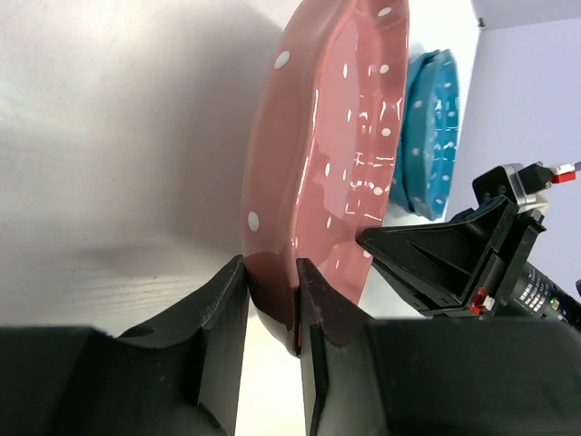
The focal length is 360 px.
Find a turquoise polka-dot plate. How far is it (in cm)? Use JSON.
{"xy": [430, 123], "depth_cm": 34.5}
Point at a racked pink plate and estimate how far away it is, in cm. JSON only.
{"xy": [323, 145], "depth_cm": 19.6}
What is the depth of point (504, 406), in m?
0.029
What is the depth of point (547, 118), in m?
0.620
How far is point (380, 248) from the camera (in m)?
0.249
